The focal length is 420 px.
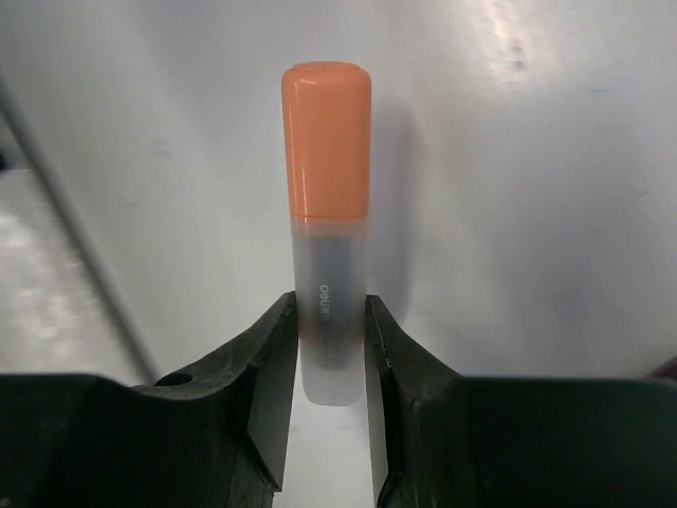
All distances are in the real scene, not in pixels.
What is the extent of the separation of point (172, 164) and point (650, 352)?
20.6 cm

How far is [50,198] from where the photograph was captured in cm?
22.7

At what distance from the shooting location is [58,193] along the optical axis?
0.223 m

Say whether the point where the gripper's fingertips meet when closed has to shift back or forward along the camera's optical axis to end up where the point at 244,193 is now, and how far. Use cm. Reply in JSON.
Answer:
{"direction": "forward", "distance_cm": 3.2}

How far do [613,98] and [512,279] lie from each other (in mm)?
66

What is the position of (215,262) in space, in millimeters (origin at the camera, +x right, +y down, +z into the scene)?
(-63, 6, 198)

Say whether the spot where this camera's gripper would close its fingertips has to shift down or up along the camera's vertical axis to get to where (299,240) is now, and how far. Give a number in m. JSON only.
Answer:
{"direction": "up", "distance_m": 0.022}

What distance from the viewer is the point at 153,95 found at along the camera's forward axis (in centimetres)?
18.4

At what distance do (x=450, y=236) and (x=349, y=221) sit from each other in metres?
0.048

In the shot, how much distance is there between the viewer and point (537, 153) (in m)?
0.137

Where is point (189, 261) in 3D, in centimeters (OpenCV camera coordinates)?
(-7.8, 0.5, 20.4)

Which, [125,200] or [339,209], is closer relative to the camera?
[339,209]

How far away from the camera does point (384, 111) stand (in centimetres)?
15.0

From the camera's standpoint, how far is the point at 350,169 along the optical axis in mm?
119

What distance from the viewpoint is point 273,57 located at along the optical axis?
0.159 meters

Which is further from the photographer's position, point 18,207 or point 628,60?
point 18,207

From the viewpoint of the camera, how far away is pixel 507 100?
0.445 feet

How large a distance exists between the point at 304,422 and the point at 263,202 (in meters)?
0.112

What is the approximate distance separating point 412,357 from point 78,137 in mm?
206

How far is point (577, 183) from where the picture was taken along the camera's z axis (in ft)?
0.444

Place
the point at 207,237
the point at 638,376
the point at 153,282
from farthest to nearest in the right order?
the point at 153,282 > the point at 207,237 > the point at 638,376

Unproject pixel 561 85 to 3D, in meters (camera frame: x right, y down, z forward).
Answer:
(0.067, -0.052, 0.129)

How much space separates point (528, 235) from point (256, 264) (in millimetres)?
115

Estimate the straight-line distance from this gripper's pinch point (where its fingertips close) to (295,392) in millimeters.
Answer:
77

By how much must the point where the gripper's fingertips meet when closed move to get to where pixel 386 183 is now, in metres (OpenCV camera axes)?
(0.021, -0.045, 0.009)

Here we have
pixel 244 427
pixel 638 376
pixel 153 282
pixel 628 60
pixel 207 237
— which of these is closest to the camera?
pixel 244 427

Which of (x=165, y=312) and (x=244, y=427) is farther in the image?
(x=165, y=312)
